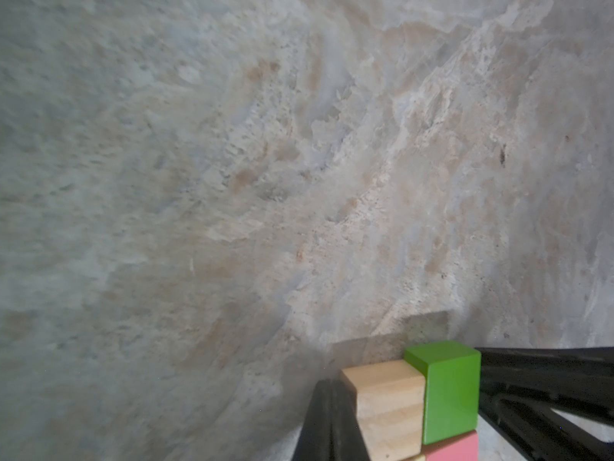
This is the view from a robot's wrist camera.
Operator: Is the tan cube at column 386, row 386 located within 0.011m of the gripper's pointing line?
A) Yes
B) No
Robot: B
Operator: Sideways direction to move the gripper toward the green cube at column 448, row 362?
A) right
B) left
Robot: A
